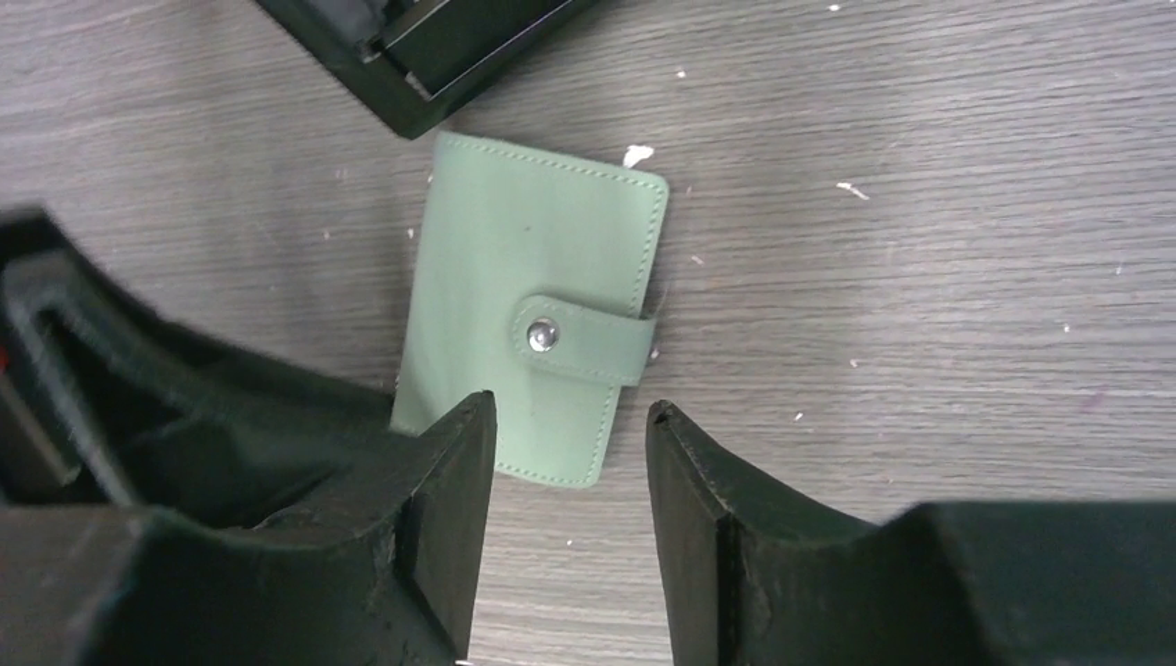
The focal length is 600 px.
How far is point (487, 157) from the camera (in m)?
0.19
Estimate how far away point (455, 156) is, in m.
0.19
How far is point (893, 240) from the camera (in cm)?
17.4
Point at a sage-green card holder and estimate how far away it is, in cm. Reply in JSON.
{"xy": [529, 329], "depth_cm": 18.8}
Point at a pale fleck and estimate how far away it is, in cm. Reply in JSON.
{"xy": [638, 153], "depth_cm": 18.7}
